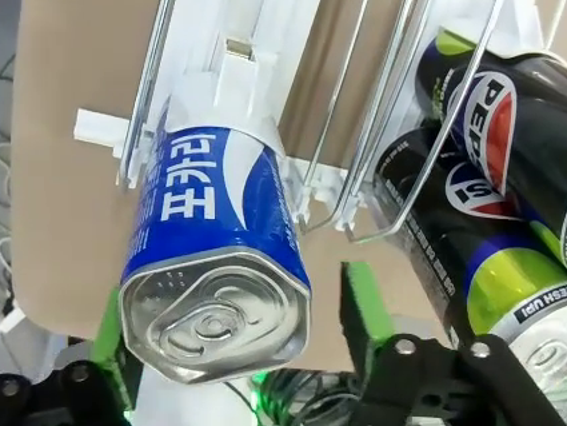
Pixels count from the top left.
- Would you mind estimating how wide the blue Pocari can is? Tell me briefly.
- About 4.4 centimeters across.
